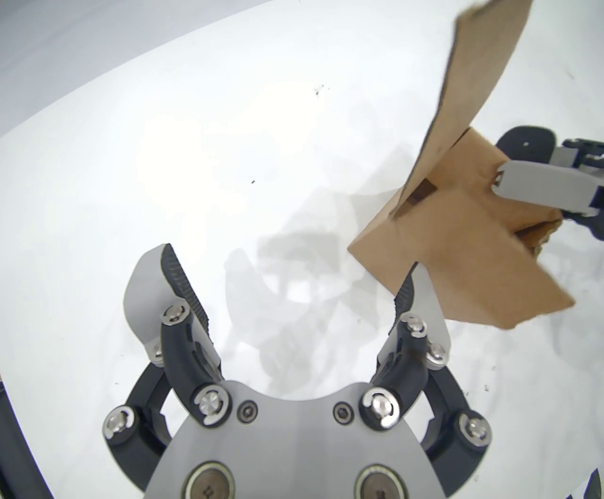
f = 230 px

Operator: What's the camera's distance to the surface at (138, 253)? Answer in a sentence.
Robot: The surface at (138, 253) lies at roughly 191 mm from the camera.
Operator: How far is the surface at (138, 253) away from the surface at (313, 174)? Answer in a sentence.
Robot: distance from the surface at (138, 253) to the surface at (313, 174) is roughly 169 mm
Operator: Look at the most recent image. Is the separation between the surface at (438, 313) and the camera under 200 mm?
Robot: Yes.
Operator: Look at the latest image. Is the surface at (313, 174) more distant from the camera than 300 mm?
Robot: No.
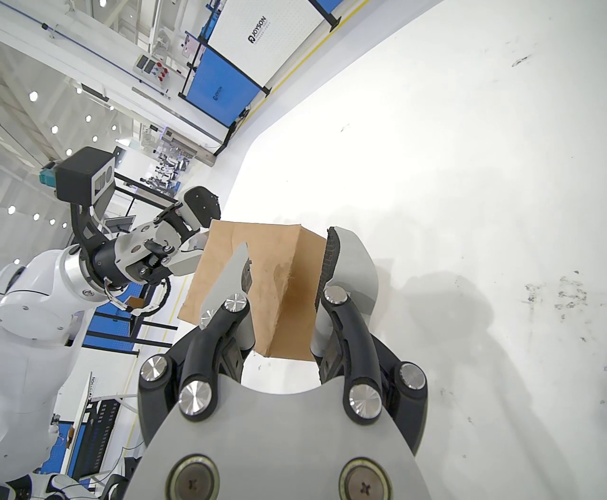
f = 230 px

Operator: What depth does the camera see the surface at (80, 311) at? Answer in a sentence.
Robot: From the viewpoint of this photo, the surface at (80, 311) is 280 mm away.
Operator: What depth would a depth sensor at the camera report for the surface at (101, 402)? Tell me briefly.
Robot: The camera depth at the surface at (101, 402) is 2080 mm.
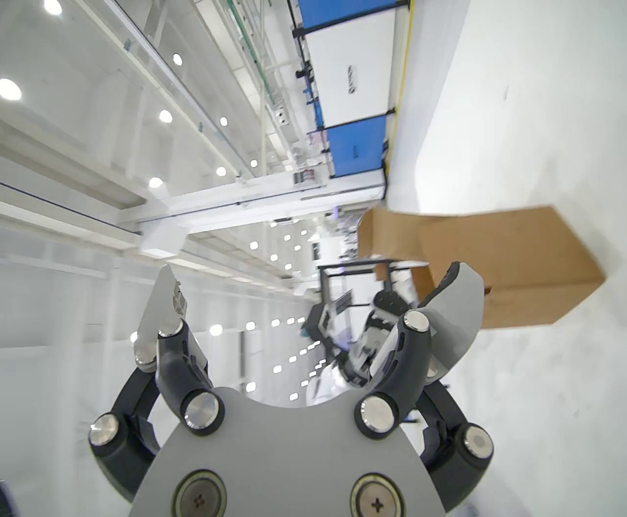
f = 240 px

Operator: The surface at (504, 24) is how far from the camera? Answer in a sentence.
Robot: Relative to the camera, the surface at (504, 24) sits at a depth of 188 mm.
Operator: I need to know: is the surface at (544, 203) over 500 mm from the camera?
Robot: No.
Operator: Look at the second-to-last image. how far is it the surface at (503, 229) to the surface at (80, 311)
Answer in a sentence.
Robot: Between the surface at (503, 229) and the surface at (80, 311), the distance is 424 mm.
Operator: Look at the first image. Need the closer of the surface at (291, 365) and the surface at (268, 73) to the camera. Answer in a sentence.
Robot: Checking the surface at (291, 365) against the surface at (268, 73), the one with less depth is the surface at (291, 365).
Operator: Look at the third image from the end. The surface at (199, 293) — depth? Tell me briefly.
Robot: The camera depth at the surface at (199, 293) is 187 mm.
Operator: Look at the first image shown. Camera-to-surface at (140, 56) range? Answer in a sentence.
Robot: The range from the camera to the surface at (140, 56) is 222 mm.
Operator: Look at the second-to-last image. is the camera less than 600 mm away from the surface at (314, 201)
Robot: Yes.
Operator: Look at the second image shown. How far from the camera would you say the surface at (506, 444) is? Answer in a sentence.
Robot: The camera is separated from the surface at (506, 444) by 90 mm.
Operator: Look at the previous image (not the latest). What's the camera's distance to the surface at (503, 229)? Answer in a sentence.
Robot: The range from the camera to the surface at (503, 229) is 122 mm.
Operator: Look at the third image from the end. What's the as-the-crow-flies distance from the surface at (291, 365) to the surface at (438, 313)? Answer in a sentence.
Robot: The distance of the surface at (291, 365) from the surface at (438, 313) is about 125 mm.
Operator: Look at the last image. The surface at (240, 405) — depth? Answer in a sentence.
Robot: Seen from the camera, the surface at (240, 405) lies at a depth of 60 mm.
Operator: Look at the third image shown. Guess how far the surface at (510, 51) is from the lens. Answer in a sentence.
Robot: Looking through the camera, the surface at (510, 51) is about 190 mm away.
